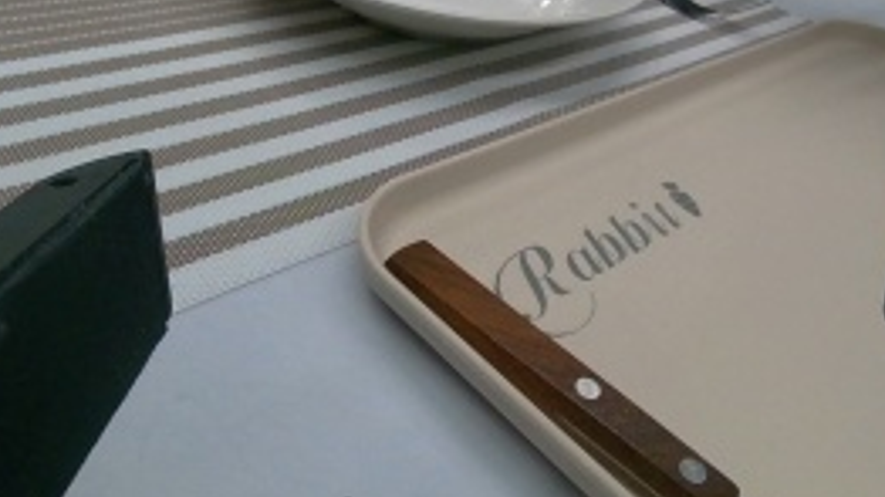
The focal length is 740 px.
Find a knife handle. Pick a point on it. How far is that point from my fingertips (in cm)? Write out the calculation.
Where the fingertips would meet: at (514, 179), depth ≈ 11.2 cm
Knife handle: at (609, 427), depth ≈ 15.9 cm
Ahead = object depth - fingertip depth = 15.9 - 11.2 = 4.7 cm
Right of the fingertips ≈ 2.5 cm
Down from the fingertips ≈ 5.5 cm
Straight-line distance = √(ahead² + right² + down²) = √(4.7² + 2.5² + 5.5²) = 7.7 cm
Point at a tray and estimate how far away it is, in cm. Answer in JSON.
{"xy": [721, 309], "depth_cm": 21.6}
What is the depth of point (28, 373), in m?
0.06
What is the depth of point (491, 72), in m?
0.33
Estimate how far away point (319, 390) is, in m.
0.17
